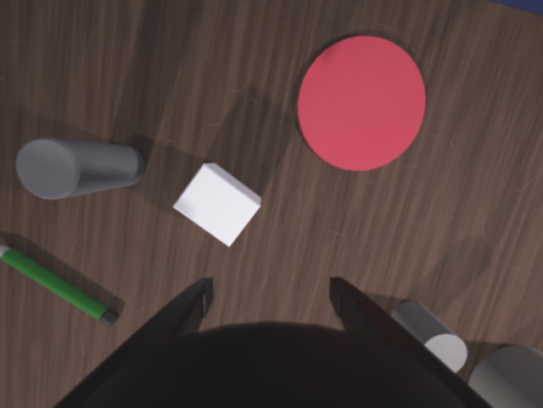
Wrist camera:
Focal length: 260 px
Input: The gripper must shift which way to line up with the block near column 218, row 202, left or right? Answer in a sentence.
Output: To grasp the block near column 218, row 202, the jaws have to slide left.
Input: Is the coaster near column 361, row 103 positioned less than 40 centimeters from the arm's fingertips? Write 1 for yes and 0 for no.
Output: 1
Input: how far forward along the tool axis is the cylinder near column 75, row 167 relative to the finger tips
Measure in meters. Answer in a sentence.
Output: The fingertips would come level with the cylinder near column 75, row 167 after a forward move of 0.015 meters.
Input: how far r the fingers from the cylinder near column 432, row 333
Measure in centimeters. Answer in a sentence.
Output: The gap between the jaw tips and the cylinder near column 432, row 333 is about 14.9 centimeters.
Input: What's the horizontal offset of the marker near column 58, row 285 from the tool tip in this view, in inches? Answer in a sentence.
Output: Lining my fingers up with the marker near column 58, row 285 takes a sideways move of 7.0 inches left.
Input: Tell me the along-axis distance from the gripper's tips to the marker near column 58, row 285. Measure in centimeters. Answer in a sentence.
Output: For the fingertips to be even with the marker near column 58, row 285, the arm must advance 8.2 centimeters.
